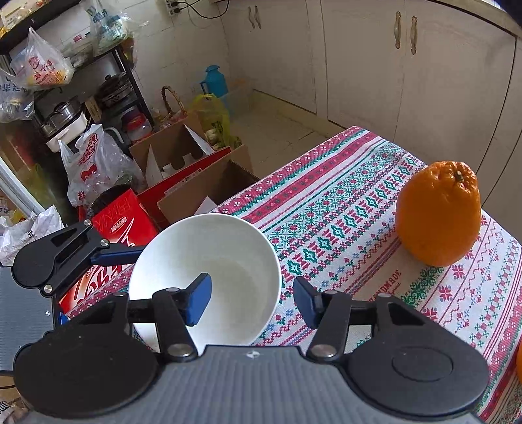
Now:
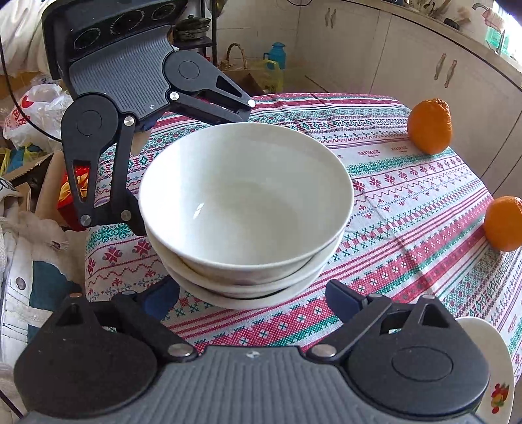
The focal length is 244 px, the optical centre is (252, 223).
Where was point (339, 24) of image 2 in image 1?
[266, 22]
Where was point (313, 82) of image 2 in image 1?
[263, 94]
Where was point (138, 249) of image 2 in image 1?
out of view
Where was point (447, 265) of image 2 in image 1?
out of view
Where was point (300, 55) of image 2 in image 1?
[240, 69]
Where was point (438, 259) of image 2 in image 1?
out of view
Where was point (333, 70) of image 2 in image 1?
[280, 75]
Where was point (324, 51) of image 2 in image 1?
[262, 57]
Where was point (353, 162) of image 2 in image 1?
hidden
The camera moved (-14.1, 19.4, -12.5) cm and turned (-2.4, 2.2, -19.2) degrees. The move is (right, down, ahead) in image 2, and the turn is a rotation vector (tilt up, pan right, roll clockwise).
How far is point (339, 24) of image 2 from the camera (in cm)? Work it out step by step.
Same point in image 1: (266, 22)
Lens distortion: too large to triangulate
Depth by eye ≈ 103.1 cm
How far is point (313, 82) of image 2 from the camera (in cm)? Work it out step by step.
Same point in image 1: (263, 94)
Lens distortion: too large to triangulate
Depth by eye ≈ 150.5 cm
